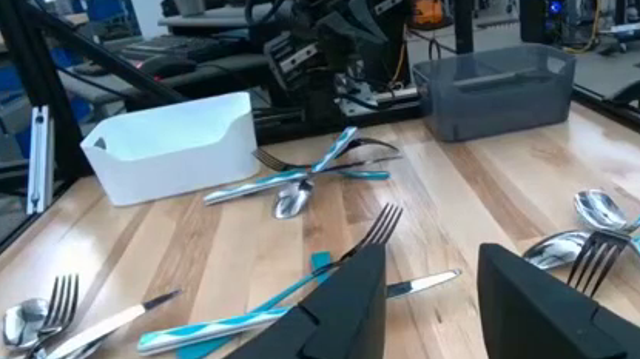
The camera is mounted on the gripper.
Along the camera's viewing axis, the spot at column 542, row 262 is 340 mm out.
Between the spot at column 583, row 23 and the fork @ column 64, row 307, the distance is 4463 mm.
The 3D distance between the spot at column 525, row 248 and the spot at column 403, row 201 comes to 136 mm.
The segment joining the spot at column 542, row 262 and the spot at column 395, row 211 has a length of 149 mm.
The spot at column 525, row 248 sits 368 mm from the camera.
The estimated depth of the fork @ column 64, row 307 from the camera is 401 mm.
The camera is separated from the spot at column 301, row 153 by 633 mm.
